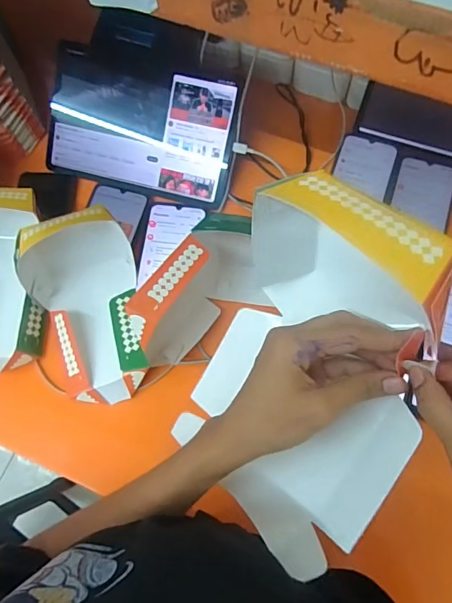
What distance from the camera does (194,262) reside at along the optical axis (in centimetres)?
45.0

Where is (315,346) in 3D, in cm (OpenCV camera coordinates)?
(5.5, 2.8, 27.1)

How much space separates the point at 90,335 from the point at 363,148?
0.434 metres

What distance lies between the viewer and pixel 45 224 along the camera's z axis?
1.559 ft

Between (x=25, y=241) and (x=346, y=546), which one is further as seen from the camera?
(x=25, y=241)

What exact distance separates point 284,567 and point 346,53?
33.6 centimetres

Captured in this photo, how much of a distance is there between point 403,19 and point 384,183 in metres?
0.349

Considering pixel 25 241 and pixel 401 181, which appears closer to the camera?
pixel 25 241

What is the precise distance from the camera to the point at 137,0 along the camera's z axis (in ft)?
1.039

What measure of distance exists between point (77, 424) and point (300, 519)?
0.986 ft

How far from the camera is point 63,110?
0.593m

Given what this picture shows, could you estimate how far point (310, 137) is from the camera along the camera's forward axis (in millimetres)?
623

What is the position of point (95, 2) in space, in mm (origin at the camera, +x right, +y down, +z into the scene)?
(-94, -217, 329)

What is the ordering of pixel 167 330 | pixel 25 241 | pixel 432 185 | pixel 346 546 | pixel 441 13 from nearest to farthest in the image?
pixel 441 13
pixel 346 546
pixel 25 241
pixel 167 330
pixel 432 185

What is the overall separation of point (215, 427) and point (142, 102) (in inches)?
17.42

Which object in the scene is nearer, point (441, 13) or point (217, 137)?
point (441, 13)

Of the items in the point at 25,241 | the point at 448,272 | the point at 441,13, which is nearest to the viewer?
the point at 448,272

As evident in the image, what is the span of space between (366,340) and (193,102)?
0.419m

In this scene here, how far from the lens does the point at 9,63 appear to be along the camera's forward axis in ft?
1.979

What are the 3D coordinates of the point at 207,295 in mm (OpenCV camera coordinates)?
(-24, -7, 553)

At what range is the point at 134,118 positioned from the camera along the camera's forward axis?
22.76 inches

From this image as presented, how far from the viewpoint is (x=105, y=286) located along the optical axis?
0.532 metres

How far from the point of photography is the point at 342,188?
25.2cm
